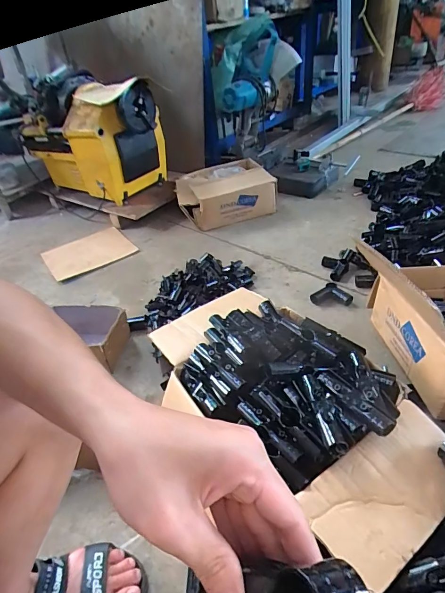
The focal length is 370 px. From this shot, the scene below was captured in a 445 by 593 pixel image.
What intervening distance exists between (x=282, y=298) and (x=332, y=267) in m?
0.198

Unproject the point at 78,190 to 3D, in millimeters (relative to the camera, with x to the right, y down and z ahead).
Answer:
(-661, -486, 1702)

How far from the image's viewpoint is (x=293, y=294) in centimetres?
107.5

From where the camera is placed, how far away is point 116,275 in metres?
1.295

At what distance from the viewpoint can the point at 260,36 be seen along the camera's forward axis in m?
1.724

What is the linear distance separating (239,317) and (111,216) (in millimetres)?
1055

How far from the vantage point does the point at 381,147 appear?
1.952 metres

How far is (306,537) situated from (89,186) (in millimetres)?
1647

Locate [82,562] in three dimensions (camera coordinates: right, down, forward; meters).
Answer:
(-0.211, 0.400, 0.558)

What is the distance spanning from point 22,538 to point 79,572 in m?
0.163

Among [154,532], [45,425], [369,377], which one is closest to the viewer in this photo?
[154,532]

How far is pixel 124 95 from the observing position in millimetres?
1371

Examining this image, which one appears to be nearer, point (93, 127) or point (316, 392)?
point (316, 392)

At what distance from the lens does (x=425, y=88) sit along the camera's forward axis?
7.423 ft

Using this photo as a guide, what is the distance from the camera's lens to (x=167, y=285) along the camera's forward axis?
1111mm

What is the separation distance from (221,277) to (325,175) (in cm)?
78.9

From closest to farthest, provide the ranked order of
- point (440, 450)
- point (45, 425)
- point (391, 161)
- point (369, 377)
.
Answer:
point (45, 425) → point (440, 450) → point (369, 377) → point (391, 161)

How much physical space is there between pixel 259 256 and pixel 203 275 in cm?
23.8

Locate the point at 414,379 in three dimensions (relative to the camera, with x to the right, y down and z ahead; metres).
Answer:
(0.379, 0.164, 0.733)

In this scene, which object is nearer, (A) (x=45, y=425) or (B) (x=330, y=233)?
(A) (x=45, y=425)

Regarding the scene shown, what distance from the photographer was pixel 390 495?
512 mm

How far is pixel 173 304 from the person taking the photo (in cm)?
105.6

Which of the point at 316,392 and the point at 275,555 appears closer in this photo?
the point at 275,555
